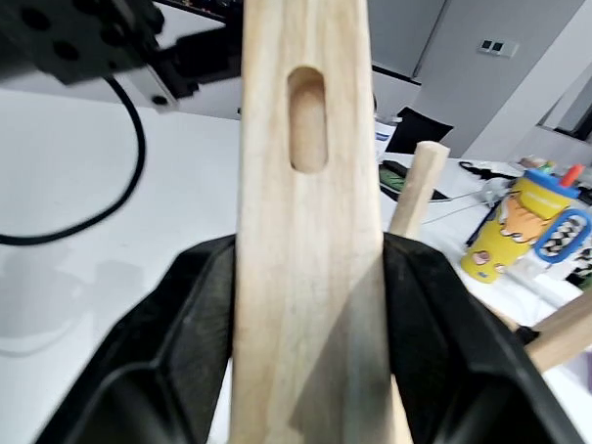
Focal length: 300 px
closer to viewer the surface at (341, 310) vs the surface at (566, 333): the surface at (341, 310)
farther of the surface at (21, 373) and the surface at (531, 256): the surface at (531, 256)
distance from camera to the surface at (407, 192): 9.7 in
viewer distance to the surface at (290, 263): 3.1 in
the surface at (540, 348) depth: 8.4 in
